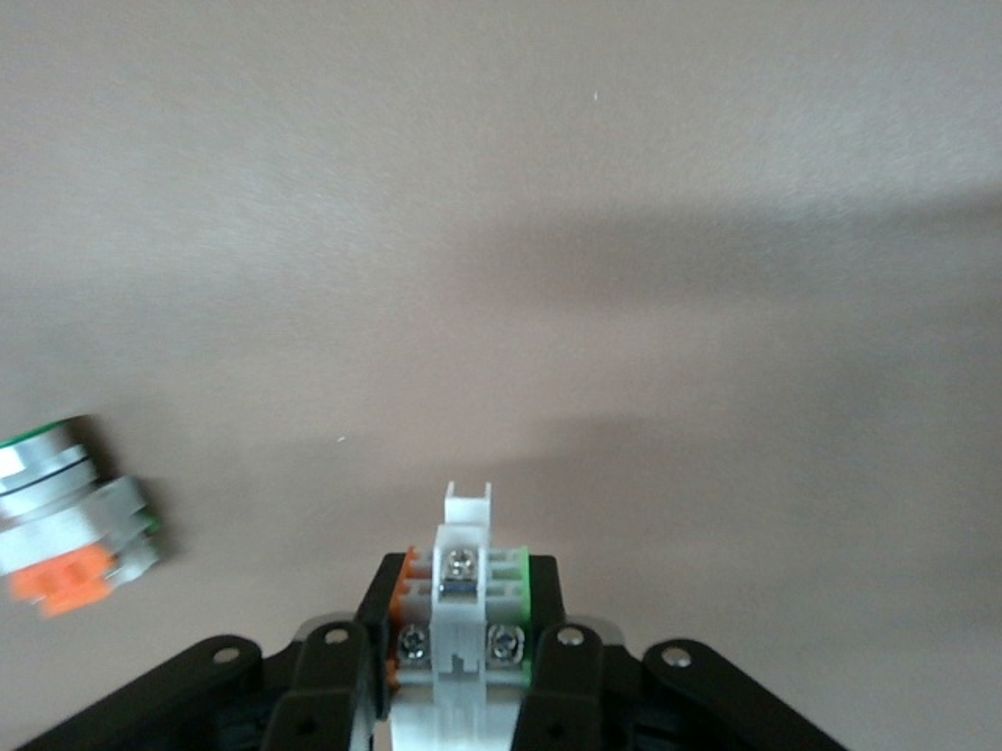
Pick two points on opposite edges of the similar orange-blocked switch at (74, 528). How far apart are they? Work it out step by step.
Actual size ≈ 6.2 cm
Opposite edges: (35, 430), (101, 597)
Apparent size = √((101 - 35)² + (597 - 430)²) = 180 px
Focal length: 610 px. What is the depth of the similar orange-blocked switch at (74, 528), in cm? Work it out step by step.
Depth = focal length · actual size / apparent size = 610 · 6.2 / 180 = 21.0 cm
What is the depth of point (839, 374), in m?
0.219
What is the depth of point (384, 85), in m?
0.195
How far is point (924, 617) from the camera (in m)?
0.244
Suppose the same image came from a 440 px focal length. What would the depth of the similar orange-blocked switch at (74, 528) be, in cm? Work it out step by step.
Depth = focal length · actual size / apparent size = 440 · 6.2 / 180 = 15.2 cm
